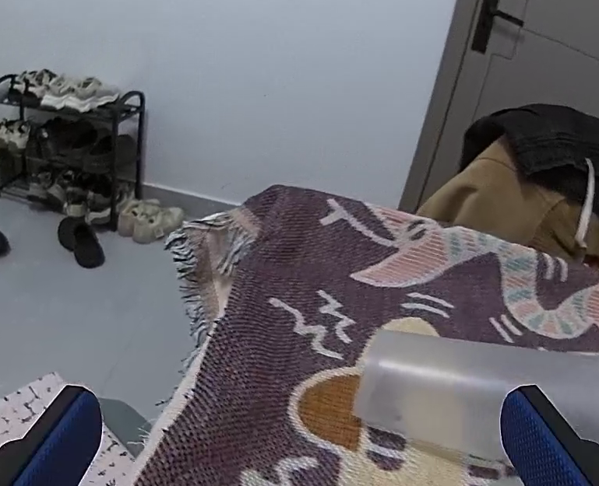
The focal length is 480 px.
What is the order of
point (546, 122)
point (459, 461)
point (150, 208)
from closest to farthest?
point (459, 461) < point (546, 122) < point (150, 208)

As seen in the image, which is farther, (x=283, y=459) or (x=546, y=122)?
(x=546, y=122)

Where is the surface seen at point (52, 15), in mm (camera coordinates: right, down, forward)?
(-1000, -927, 1603)

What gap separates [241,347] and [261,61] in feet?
4.969

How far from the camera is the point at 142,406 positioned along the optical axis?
1141 mm

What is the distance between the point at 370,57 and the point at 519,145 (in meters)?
1.074

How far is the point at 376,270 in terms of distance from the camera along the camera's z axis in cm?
42.7

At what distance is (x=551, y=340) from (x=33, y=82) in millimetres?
1798

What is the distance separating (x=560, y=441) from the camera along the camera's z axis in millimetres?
82

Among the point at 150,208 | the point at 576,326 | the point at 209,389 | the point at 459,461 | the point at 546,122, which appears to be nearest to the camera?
the point at 209,389

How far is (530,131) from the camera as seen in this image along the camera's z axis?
61.7 cm

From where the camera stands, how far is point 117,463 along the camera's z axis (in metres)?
0.522

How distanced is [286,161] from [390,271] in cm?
140.5

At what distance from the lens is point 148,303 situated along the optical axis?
147.1cm

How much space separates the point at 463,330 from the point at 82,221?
1.544 metres

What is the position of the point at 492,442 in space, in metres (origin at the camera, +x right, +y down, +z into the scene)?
(0.106, 0.109, 0.233)

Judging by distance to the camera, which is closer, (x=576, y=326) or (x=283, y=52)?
(x=576, y=326)

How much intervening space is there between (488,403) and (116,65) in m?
1.831

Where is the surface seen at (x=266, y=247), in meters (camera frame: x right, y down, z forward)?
(-0.026, 0.004, 0.387)

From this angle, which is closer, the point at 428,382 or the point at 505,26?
the point at 428,382

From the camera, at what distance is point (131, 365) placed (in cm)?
124.1

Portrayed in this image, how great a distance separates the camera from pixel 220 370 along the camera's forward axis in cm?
25.3

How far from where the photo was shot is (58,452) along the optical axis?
8.3cm
